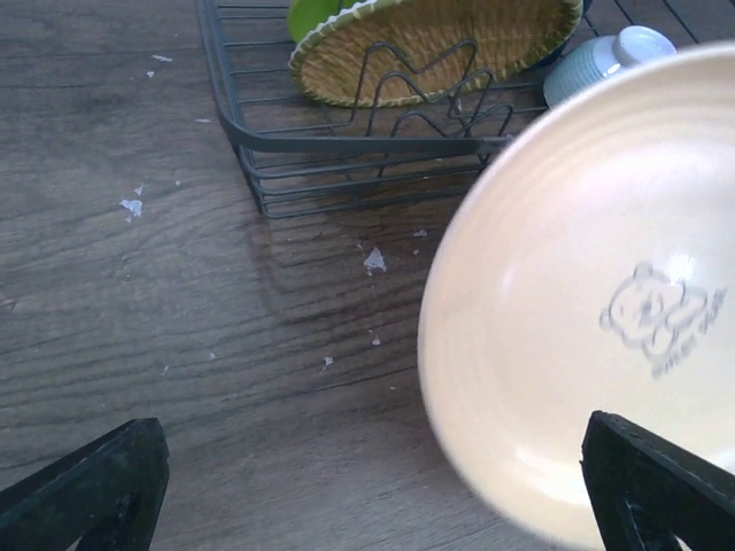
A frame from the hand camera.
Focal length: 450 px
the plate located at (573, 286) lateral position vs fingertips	3.1 inches right
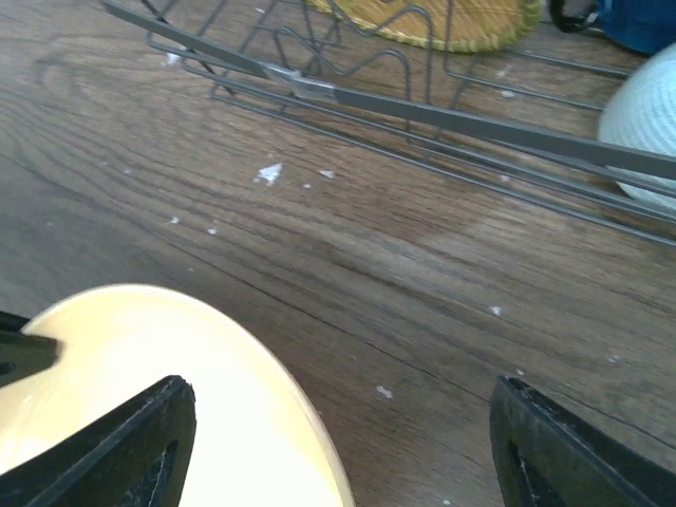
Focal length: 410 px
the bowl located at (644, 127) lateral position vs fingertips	5.9 inches right
